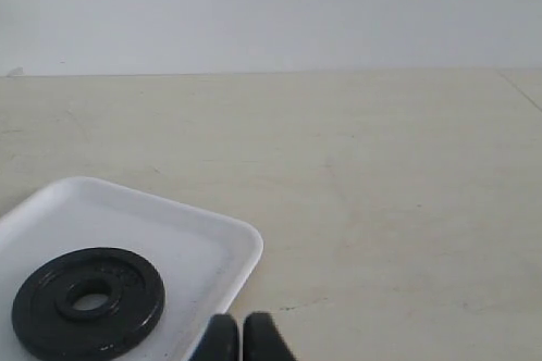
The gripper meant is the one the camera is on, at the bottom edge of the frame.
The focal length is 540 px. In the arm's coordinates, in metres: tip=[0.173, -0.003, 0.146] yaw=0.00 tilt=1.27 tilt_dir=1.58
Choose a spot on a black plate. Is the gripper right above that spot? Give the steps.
Black plate: pixel (88, 305)
Spot straight below the gripper: below the image
Offset right in the image ≈ -0.104 m
Offset up in the image ≈ 0.164 m
Image right, in the arm's axes = (cos(yaw), sin(yaw)) = (cos(0.00), sin(0.00)) = (1.000, 0.000)
Image up, in the arm's axes = (-sin(yaw), cos(yaw)) = (0.000, 1.000)
Move = offset right × image right + offset up × image up = -0.104 × (1.000, 0.000) + 0.164 × (0.000, 1.000) = (-0.104, 0.164) m
Target = tip + move = (0.173, -0.003) + (-0.104, 0.164) = (0.069, 0.161) m
Length of the move = √((-0.104)² + 0.164²) = 0.194 m
Lined up (within 0.02 m)? 0.194 ≥ 0.02, so no
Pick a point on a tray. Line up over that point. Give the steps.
Tray: pixel (179, 241)
Spot straight below the gripper: below the image
Offset right in the image ≈ -0.052 m
Offset up in the image ≈ 0.230 m
Image right, in the arm's axes = (cos(yaw), sin(yaw)) = (cos(0.00), sin(0.00)) = (1.000, 0.000)
Image up, in the arm's axes = (-sin(yaw), cos(yaw)) = (0.000, 1.000)
Move = offset right × image right + offset up × image up = -0.052 × (1.000, 0.000) + 0.230 × (0.000, 1.000) = (-0.052, 0.230) m
Target = tip + move = (0.173, -0.003) + (-0.052, 0.230) = (0.121, 0.227) m
Length of the move = √((-0.052)² + 0.230²) = 0.236 m
Lined up before moving (within 0.02 m)? 0.236 ≥ 0.02, so no
